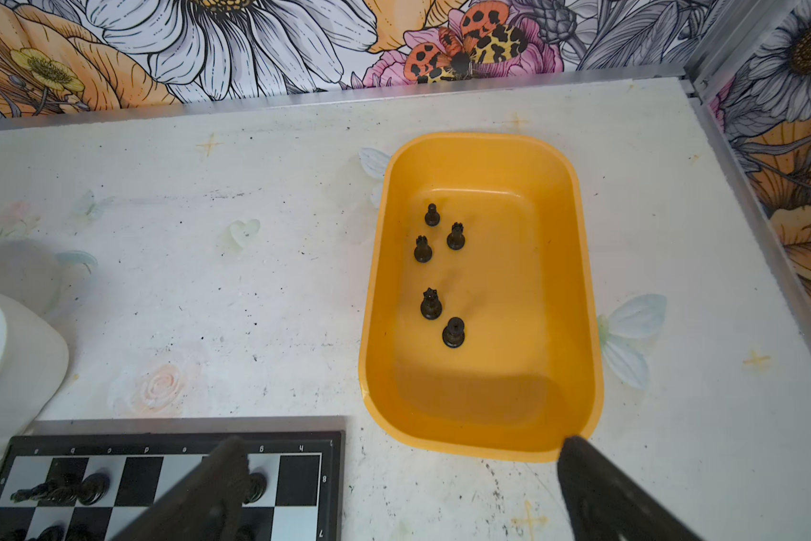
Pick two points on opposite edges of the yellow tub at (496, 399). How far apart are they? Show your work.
Real size ≈ 24.5 cm
Edge pixels: (475, 456), (498, 135)
Size in the image = √((498 - 475)² + (456 - 135)²) = 322 px
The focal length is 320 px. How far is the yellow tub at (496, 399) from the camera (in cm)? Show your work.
Depth = focal length × real size / size in the image = 320 × 24.5 / 322 = 24.3 cm
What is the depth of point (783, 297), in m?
0.287
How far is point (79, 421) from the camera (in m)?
0.286
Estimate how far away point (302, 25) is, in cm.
37.2
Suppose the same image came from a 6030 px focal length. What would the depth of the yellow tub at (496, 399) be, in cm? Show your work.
Depth = focal length × real size / size in the image = 6030 × 24.5 / 322 = 458.8 cm
